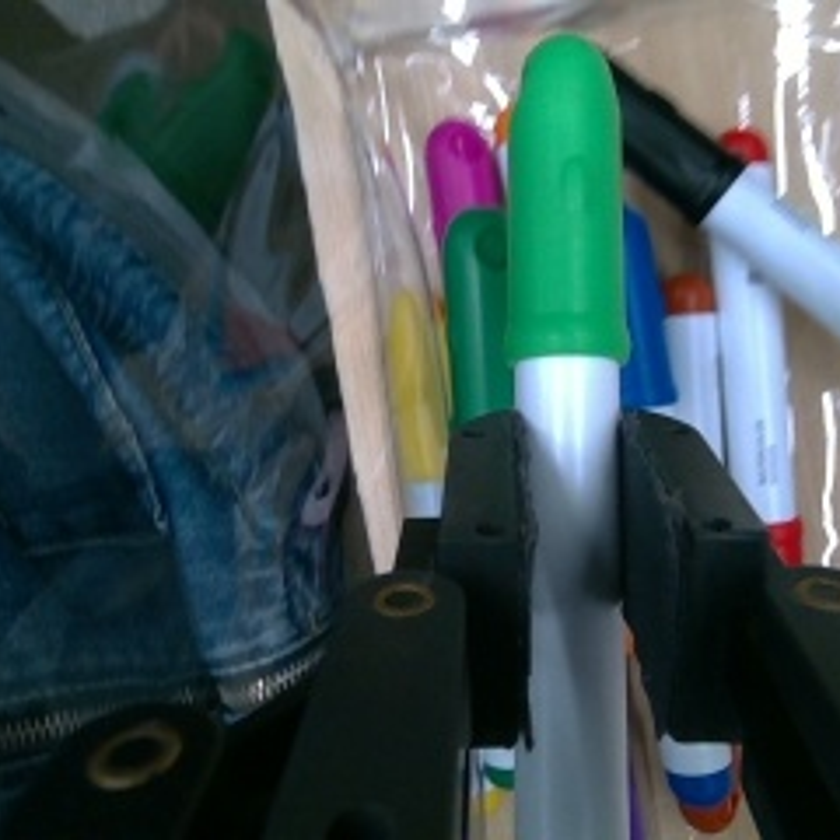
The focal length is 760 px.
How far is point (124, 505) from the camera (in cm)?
21.9
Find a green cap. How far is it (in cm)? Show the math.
Position in the image: (568, 194)
Edge pixels: (509, 199), (621, 199)
Size in pixels = 621 - 509 = 112 px
Physical size ~ 1.7 cm
Depth = focal length * physical size / size in pixels = 760 * 1.7 / 112 = 11.5 cm
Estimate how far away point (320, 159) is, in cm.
19.2
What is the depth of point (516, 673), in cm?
7.7
